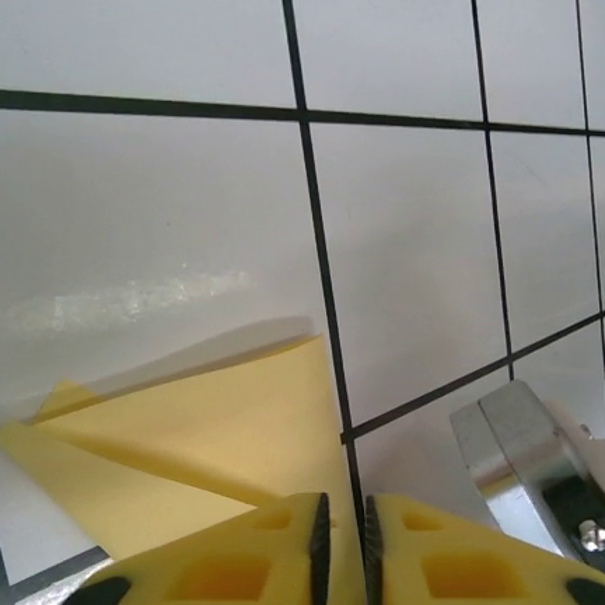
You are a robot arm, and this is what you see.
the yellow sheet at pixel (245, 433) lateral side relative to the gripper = left
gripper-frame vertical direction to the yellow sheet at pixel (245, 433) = down
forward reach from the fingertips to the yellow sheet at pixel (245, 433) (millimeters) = 53
